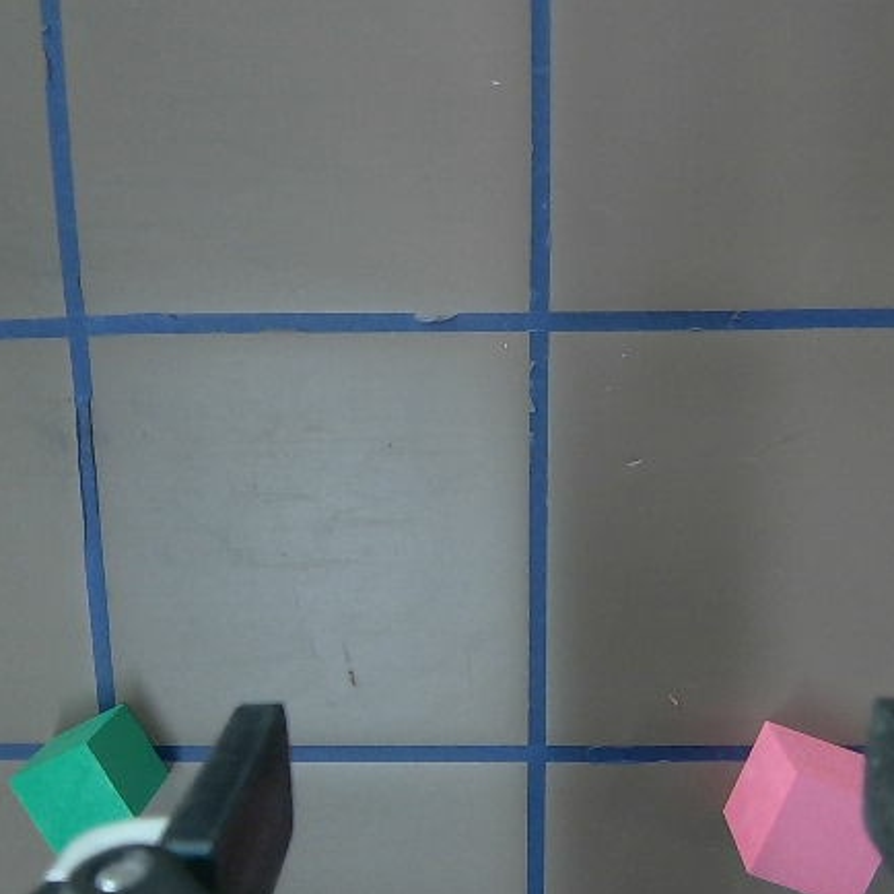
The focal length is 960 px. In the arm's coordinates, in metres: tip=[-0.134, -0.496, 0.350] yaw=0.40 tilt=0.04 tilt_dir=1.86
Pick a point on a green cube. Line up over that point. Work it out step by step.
Green cube: pixel (89, 773)
Spot straight below the gripper: (541, 451)
Error right in the image: about -0.227 m
Error up in the image: about -0.153 m
Image right, in the arm's axes = (cos(yaw), sin(yaw)) = (cos(0.40), sin(0.40)) = (0.921, 0.389)
Image up, in the arm's axes = (-sin(yaw), cos(yaw)) = (-0.389, 0.921)
Move = error right * image right + error up * image up = -0.227 * (0.921, 0.389) + (-0.153) * (-0.389, 0.921) = (-0.150, -0.229) m
New position = tip + move = (-0.134, -0.496) + (-0.150, -0.229) = (-0.284, -0.725) m
Length of the move = sqrt((-0.150)^2 + (-0.229)^2) = 0.274 m
Lined up before the move (within 0.02 m)? 0.274 >= 0.02, so no
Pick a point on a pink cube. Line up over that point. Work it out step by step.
Pink cube: pixel (806, 816)
Spot straight below the gripper: (541, 451)
Error right in the image: about 0.126 m
Error up in the image: about -0.172 m
Image right, in the arm's axes = (cos(yaw), sin(yaw)) = (cos(0.40), sin(0.40)) = (0.921, 0.389)
Image up, in the arm's axes = (-sin(yaw), cos(yaw)) = (-0.389, 0.921)
Move = error right * image right + error up * image up = 0.126 * (0.921, 0.389) + (-0.172) * (-0.389, 0.921) = (0.183, -0.109) m
New position = tip + move = (-0.134, -0.496) + (0.183, -0.109) = (0.049, -0.605) m
Length of the move = sqrt(0.183^2 + (-0.109)^2) = 0.213 m
Lined up before the move (within 0.02 m)? 0.213 >= 0.02, so no
